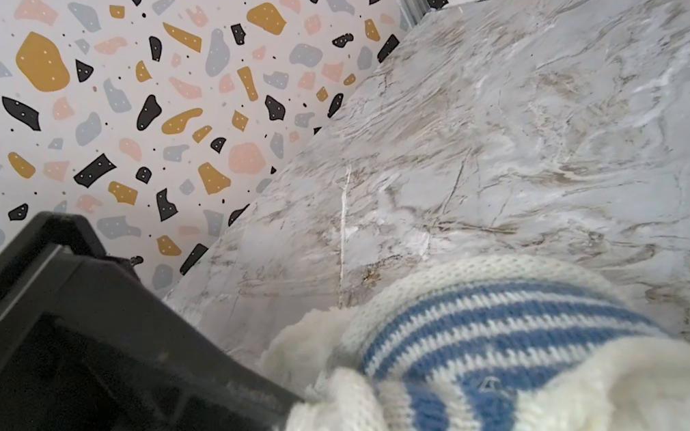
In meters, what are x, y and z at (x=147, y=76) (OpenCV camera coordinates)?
(-0.285, -0.185, 0.679)

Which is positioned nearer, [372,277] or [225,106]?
[372,277]

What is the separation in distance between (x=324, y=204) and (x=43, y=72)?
403 mm

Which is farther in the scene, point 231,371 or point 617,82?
point 617,82

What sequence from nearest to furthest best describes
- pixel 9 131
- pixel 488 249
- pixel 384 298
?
1. pixel 384 298
2. pixel 488 249
3. pixel 9 131

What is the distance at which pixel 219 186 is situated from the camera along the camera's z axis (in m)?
0.754

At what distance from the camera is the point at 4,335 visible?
0.105 metres

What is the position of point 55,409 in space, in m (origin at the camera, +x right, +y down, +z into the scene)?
(-0.077, 0.048, 0.117)

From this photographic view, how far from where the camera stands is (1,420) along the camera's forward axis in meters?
0.100

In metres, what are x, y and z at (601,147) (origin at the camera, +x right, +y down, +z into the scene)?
(0.212, -0.051, 0.390)

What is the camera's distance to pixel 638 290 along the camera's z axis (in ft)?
0.944

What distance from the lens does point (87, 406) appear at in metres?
0.129

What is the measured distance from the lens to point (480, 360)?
0.102 m

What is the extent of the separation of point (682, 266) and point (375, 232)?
0.872ft

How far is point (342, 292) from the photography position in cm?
44.5

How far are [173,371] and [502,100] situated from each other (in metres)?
0.487

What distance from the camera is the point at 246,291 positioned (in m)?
0.547

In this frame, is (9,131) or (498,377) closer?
(498,377)

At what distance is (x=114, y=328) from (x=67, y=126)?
630mm

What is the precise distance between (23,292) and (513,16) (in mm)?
670

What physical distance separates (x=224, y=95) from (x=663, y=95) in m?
0.575

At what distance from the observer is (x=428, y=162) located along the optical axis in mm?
519

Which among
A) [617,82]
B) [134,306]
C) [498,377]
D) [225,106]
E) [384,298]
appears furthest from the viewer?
[225,106]
